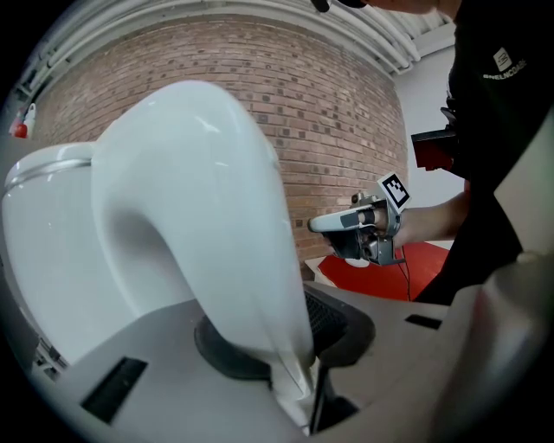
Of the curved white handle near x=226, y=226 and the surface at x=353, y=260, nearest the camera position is the curved white handle near x=226, y=226.
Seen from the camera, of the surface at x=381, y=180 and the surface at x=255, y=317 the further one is the surface at x=381, y=180.
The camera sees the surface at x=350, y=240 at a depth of 222 mm.
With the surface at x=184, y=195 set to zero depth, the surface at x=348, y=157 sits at 671 mm.
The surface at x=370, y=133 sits 745 mm from the camera.
